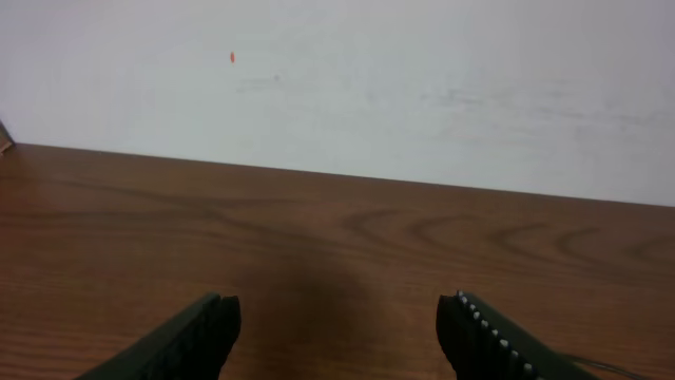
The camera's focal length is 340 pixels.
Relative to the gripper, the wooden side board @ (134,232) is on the left.
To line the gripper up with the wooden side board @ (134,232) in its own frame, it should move 26.1 centimetres to the left and 16.5 centimetres down.
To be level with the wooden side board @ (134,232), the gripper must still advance 29.2 centimetres.
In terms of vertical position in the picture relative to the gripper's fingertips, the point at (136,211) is further up.
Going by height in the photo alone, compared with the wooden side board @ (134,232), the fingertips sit lower.
